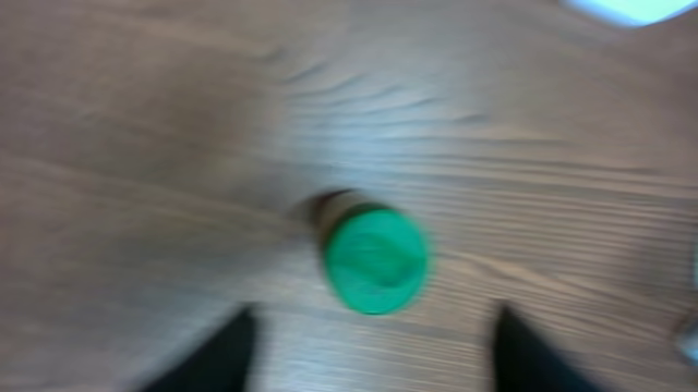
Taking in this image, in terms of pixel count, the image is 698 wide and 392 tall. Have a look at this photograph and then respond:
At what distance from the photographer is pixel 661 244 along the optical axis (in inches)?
13.98

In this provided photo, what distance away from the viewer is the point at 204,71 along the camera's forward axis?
0.256 metres

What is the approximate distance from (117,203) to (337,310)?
18.9cm

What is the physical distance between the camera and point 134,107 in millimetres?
251

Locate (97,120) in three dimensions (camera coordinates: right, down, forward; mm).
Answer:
(-179, -54, 248)

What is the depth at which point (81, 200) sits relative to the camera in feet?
0.828

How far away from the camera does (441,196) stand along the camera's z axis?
303 mm

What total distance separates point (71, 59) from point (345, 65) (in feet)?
0.624

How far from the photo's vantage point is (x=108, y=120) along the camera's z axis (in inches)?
9.80

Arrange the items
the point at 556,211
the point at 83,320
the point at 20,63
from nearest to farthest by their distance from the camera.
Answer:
the point at 20,63 → the point at 83,320 → the point at 556,211

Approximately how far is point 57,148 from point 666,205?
1.751 ft

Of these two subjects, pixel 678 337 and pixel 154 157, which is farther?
pixel 678 337

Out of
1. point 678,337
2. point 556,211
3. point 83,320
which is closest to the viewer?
point 83,320

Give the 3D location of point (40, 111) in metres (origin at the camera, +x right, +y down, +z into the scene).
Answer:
(-0.213, -0.059, 0.241)

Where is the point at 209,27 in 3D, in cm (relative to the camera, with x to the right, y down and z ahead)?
(-10.1, -12.2, 25.3)

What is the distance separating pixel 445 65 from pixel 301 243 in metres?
0.186

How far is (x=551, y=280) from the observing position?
1.102 feet

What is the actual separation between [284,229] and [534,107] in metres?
0.240

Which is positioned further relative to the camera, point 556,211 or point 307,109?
point 556,211

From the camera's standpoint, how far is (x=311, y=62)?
26.9 centimetres

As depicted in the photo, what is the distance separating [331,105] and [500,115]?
0.146 meters

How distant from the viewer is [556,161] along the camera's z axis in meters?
0.320
